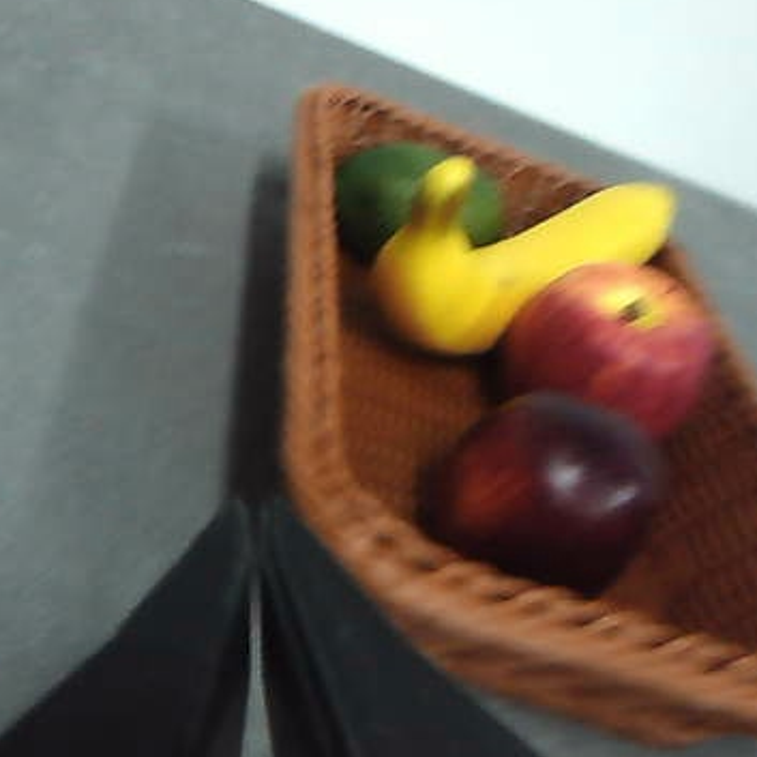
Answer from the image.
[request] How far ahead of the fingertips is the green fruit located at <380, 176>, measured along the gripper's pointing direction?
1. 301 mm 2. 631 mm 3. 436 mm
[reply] 1
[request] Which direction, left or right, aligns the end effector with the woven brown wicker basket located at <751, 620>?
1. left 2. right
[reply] 2
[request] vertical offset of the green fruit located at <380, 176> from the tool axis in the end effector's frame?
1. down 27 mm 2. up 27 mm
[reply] 1
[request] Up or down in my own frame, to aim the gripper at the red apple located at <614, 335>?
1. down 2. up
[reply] 1
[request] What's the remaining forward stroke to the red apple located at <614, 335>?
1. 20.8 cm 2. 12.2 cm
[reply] 1
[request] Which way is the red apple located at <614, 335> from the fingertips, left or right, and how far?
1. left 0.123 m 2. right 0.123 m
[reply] 2
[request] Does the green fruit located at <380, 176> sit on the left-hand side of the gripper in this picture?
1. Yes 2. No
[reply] 2
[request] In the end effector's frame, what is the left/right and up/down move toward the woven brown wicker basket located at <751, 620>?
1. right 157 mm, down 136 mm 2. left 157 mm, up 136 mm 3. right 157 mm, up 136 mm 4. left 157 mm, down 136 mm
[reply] 1
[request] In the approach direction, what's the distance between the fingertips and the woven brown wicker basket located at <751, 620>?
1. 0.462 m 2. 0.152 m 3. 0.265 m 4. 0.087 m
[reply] 2
